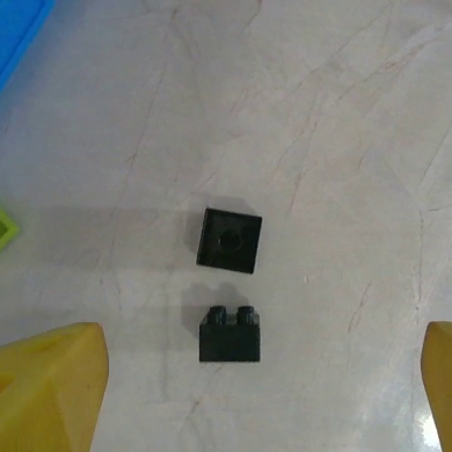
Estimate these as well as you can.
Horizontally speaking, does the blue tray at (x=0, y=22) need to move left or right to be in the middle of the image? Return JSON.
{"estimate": "right"}
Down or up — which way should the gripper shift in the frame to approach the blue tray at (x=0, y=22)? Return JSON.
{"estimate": "up"}
